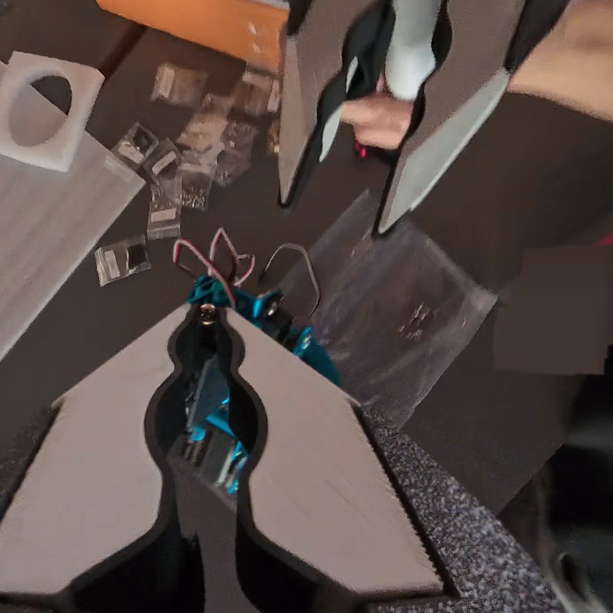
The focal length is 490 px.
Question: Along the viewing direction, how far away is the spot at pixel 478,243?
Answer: 48.1 cm.

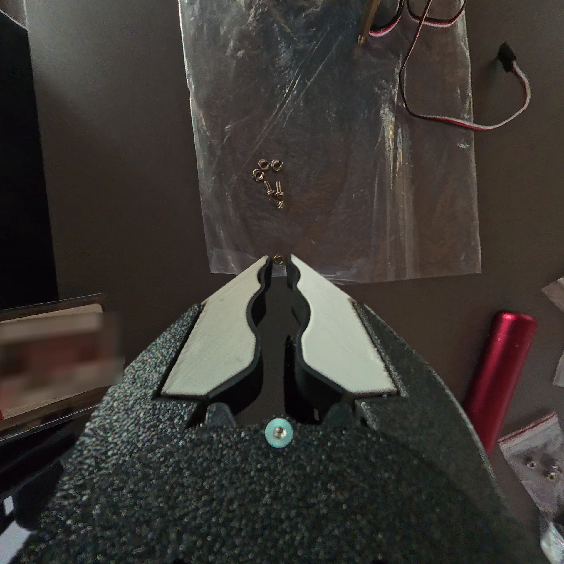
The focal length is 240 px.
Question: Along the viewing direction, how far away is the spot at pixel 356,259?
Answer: 15.4 cm.

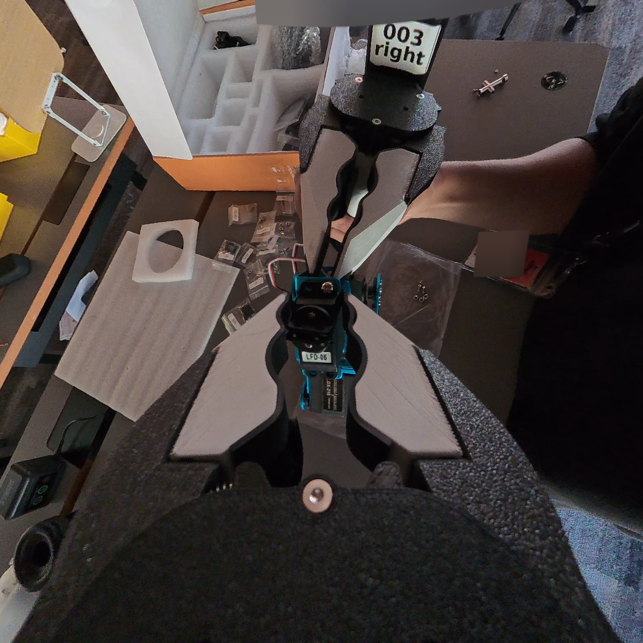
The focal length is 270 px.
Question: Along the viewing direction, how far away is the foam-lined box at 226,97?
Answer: 48.7 cm.

